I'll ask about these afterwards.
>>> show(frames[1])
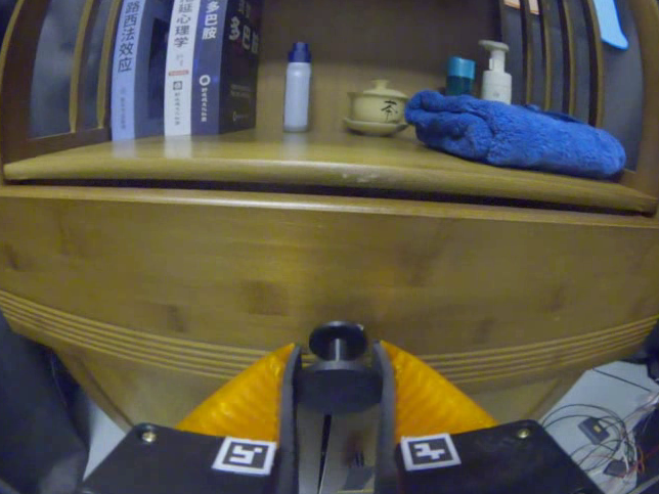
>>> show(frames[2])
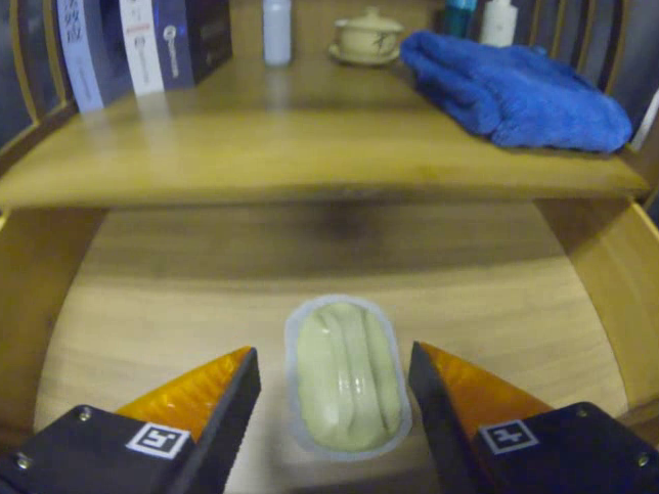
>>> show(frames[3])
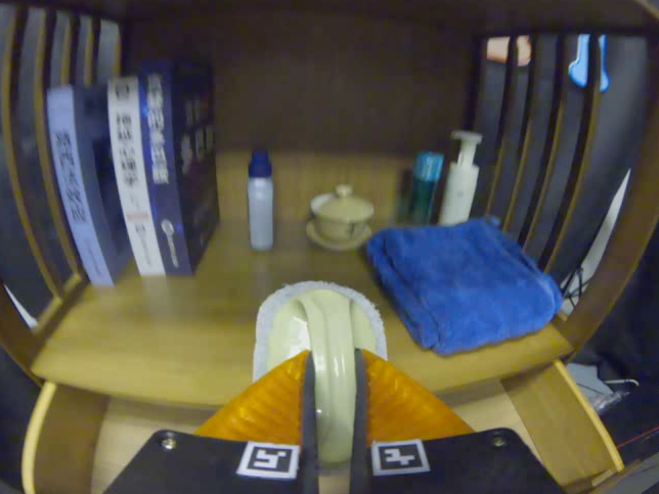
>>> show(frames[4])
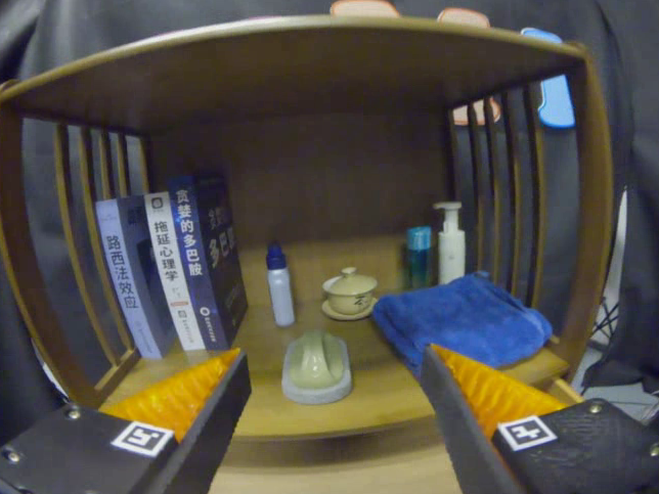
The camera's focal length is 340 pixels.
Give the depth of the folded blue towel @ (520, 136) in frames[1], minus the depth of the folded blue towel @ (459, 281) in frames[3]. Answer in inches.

-4.2 inches

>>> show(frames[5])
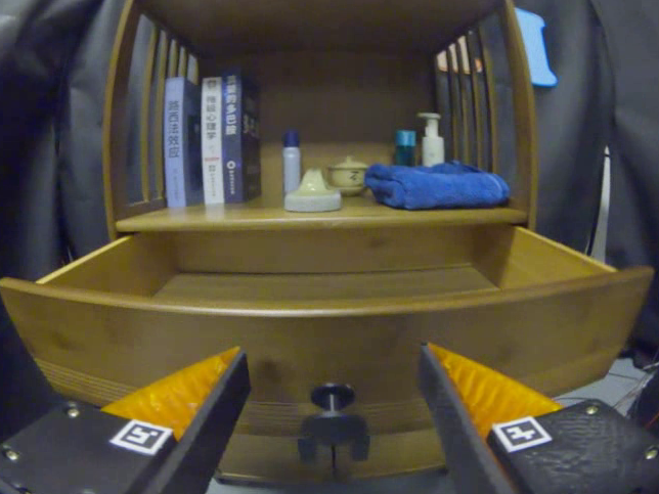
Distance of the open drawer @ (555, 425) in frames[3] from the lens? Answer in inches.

9.8 inches

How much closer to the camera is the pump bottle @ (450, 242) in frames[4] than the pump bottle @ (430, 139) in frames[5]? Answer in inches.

4.1 inches

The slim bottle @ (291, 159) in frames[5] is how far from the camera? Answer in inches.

23.3 inches

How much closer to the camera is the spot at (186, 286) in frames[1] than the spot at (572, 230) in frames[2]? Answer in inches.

4.9 inches

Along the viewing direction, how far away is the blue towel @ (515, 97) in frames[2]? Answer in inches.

6.7 inches

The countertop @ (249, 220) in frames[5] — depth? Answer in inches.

15.0 inches

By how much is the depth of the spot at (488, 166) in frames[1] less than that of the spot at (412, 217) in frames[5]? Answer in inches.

7.6 inches

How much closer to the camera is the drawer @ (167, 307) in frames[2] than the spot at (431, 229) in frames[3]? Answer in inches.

5.4 inches

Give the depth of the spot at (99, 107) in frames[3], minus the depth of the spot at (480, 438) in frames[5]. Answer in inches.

7.1 inches

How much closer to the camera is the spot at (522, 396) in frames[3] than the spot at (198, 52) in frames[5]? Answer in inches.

8.9 inches

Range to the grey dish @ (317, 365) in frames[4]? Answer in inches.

12.6 inches

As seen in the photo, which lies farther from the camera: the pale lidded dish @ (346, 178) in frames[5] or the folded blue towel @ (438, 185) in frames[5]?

the pale lidded dish

